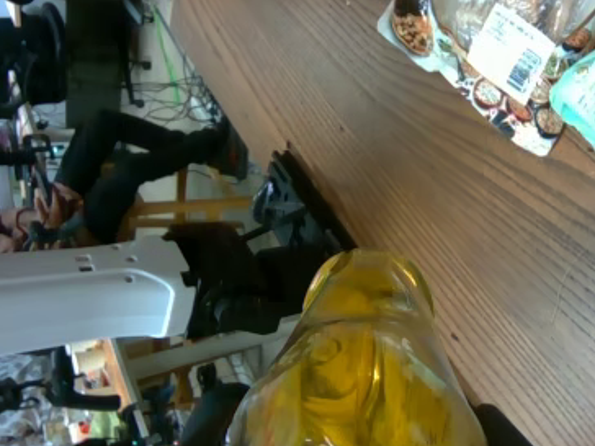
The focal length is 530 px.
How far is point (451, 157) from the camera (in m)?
0.393
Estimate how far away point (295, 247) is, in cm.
47.8
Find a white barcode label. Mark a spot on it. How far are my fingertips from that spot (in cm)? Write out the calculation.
Where the fingertips would meet: at (373, 431), depth ≈ 9.5 cm
White barcode label: at (512, 49), depth ≈ 30.8 cm
Ahead = object depth - fingertip depth = 30.8 - 9.5 = 21.3 cm
Right of the fingertips ≈ 8.1 cm
Down from the fingertips ≈ -14.4 cm
Distance = sqrt(ahead^2 + right^2 + down^2) = sqrt(21.3^2 + 8.1^2 + (-14.4)^2) = 27.0 cm
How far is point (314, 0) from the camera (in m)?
0.510
